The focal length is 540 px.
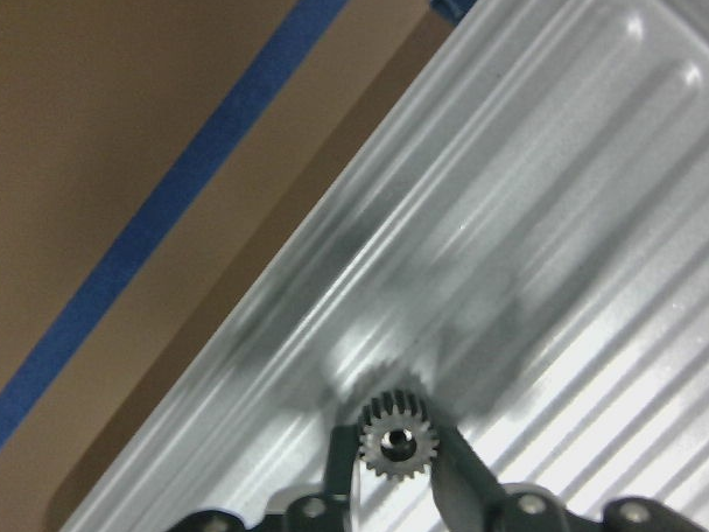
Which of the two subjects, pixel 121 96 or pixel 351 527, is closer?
pixel 351 527

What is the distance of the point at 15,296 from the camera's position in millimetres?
152

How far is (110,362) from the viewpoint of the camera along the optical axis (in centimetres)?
15.4

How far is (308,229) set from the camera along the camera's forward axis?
0.14 m

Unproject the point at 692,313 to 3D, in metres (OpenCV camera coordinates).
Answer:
(0.089, 0.012, 0.142)

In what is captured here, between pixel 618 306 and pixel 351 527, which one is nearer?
pixel 351 527

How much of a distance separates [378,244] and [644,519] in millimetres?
83

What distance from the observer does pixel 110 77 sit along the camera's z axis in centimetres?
14.0

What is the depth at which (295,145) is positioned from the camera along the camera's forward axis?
0.14 meters

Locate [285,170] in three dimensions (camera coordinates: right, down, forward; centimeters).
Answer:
(-1.8, -2.5, 14.2)

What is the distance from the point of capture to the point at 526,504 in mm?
102

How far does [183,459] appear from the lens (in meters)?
0.15

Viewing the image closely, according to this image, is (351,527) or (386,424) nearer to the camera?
(351,527)

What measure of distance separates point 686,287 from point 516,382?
0.165 feet

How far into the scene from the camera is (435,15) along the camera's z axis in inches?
5.26

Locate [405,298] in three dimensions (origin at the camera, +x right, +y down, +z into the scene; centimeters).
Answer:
(1.4, 0.9, 14.5)

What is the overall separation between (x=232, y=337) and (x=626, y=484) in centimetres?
11.7

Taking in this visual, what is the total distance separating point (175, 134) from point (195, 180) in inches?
0.50

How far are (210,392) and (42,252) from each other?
6.0 centimetres

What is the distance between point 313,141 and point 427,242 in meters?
0.04

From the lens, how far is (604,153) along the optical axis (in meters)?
0.14
